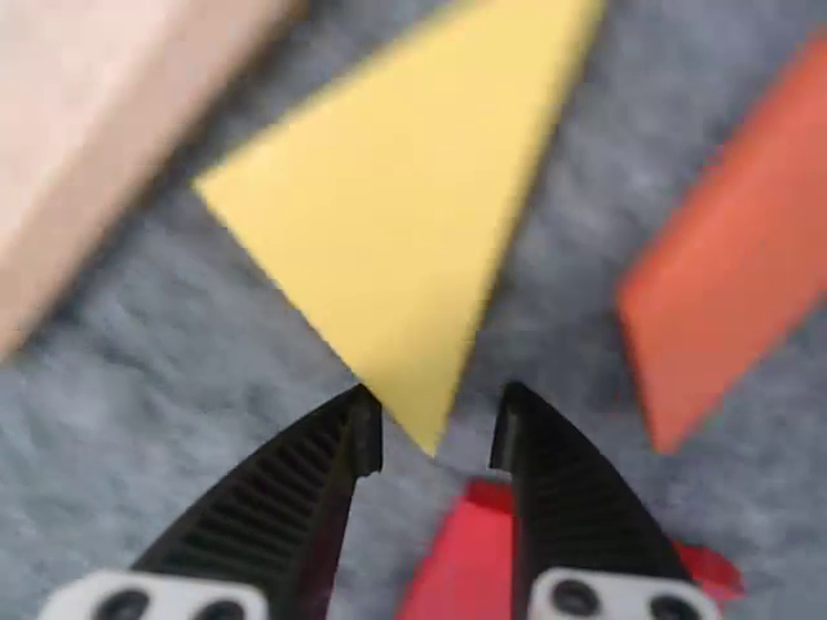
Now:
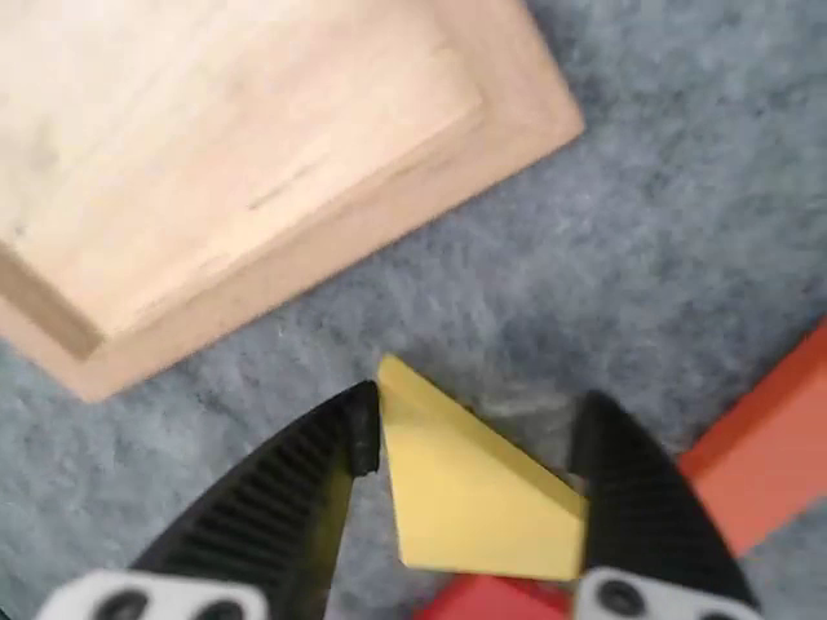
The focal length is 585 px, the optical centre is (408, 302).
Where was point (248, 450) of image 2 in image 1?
[169, 408]
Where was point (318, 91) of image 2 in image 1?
out of view
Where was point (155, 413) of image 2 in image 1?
[56, 379]
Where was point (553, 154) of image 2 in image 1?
out of view
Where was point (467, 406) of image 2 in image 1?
moved
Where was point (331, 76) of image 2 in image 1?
out of view
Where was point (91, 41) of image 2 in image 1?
out of view
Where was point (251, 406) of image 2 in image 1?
[150, 347]
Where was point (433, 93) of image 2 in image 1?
out of view
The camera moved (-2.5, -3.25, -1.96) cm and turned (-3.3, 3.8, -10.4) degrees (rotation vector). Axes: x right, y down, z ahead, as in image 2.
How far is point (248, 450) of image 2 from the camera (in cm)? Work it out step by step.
Match in image 1: (169, 408)
Lens distortion: small
Without the rotation = (169, 408) rotated by (3.3, -3.8, 10.4) degrees = (112, 327)
Shift in x = 112 - 248 = -136 px
Pixels from centre = 112 - 408 = -296 px
Depth = (focal length · move right - pixels from centre · move ahead) / shift = (585 · (-2.5) - (-296) · (-1.96)) / (-136) = (-1462.5 - 580.16) / (-136) = -2042.66 / (-136) = 15.0 cm
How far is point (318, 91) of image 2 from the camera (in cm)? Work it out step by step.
Match in image 1: out of view, so can't triangulate
Estimated depth ≈ 9.7 cm
